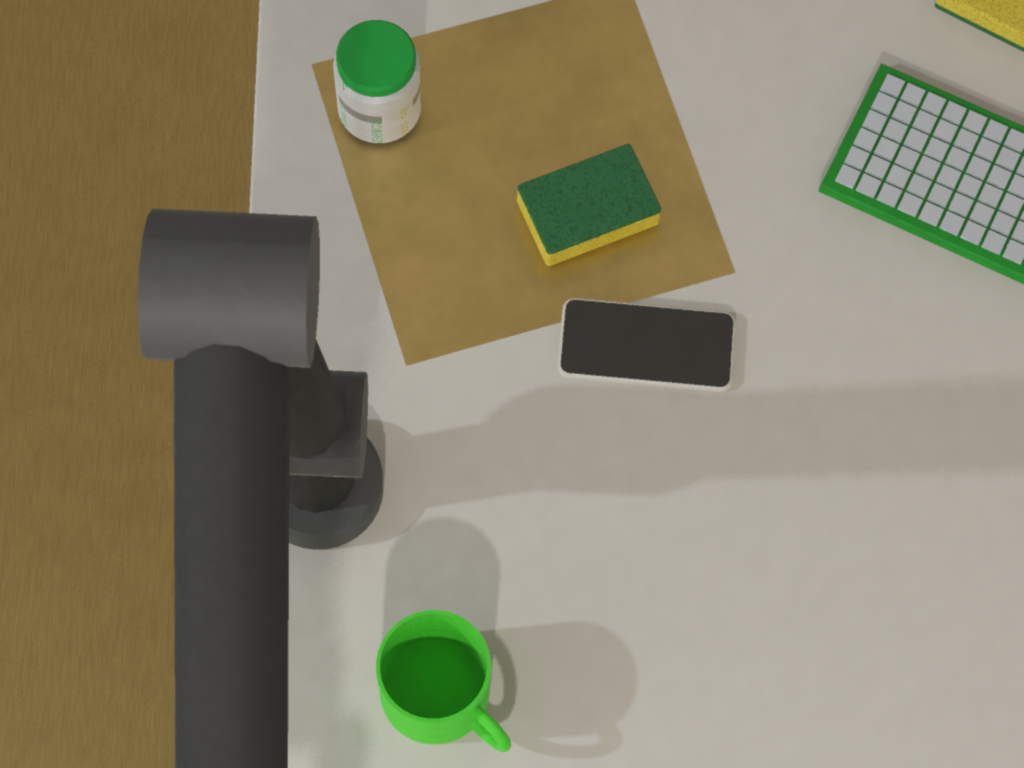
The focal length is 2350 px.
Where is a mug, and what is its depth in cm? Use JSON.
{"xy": [437, 680], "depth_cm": 182.8}
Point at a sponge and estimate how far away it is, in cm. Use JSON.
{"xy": [588, 204], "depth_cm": 193.8}
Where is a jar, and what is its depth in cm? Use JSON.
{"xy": [377, 81], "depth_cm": 189.7}
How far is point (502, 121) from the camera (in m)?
1.997
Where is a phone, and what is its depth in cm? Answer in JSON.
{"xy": [647, 345], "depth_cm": 192.1}
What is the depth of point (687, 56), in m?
2.022
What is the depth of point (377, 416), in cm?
190.5
